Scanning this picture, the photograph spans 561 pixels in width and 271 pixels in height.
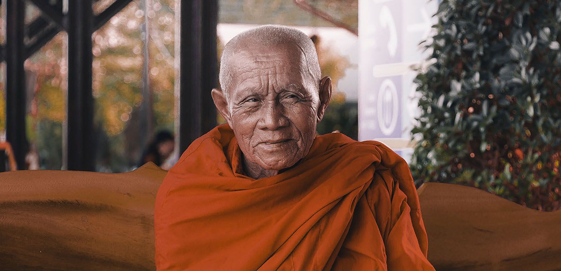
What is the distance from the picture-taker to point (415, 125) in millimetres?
3080

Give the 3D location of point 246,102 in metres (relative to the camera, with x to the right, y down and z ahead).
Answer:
(-0.08, -0.07, 1.25)

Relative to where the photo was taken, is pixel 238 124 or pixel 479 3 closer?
pixel 238 124

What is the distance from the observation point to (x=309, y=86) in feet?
4.12

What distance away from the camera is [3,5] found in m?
6.92

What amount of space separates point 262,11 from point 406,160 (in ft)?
28.1

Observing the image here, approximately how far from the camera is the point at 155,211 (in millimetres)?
1438

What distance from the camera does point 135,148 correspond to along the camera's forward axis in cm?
1706

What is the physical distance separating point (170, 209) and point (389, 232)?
0.52 m

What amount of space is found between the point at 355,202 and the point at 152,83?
14875mm

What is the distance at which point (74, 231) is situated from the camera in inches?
65.9

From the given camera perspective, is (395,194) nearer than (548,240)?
Yes

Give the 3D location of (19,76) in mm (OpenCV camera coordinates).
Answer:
(-3275, -741, 7152)

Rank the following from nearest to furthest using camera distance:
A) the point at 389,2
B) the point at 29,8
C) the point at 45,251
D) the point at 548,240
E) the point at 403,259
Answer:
the point at 403,259 < the point at 45,251 < the point at 548,240 < the point at 389,2 < the point at 29,8

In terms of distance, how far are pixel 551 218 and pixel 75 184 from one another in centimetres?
170

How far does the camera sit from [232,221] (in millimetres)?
1301

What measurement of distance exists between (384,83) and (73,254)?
283 centimetres

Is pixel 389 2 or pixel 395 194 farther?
pixel 389 2

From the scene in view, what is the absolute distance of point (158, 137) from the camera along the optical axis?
17.4ft

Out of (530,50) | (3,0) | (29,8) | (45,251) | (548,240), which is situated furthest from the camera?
(29,8)

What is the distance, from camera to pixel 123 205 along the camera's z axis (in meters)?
1.73

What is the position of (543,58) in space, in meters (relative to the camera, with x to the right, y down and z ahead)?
(1.23, -0.36, 2.66)

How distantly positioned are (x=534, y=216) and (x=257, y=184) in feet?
4.28
